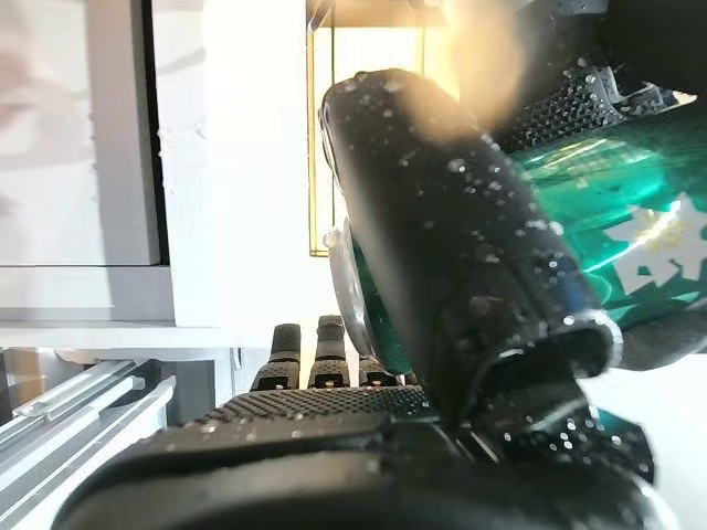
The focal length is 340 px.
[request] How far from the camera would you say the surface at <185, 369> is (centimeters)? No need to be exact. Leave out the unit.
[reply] 39
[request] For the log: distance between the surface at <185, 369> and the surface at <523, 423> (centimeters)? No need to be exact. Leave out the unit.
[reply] 42
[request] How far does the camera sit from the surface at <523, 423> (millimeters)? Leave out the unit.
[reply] 45
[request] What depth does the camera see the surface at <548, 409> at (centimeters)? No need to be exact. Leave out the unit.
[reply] 4
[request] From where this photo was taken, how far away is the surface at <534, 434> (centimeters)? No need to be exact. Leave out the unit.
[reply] 4
